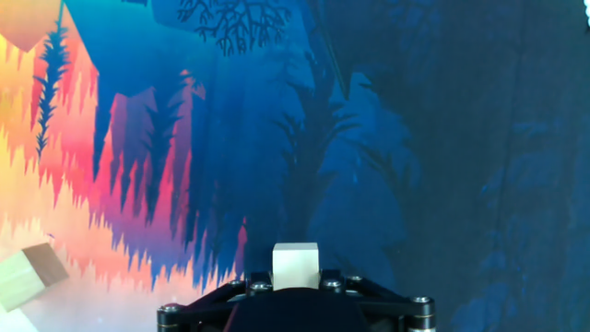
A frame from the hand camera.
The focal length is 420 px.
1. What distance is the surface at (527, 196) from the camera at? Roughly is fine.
302 mm
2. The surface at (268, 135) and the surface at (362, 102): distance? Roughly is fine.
72 mm
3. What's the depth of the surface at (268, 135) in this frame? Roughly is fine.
301 mm
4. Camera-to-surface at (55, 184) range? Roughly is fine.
300 mm
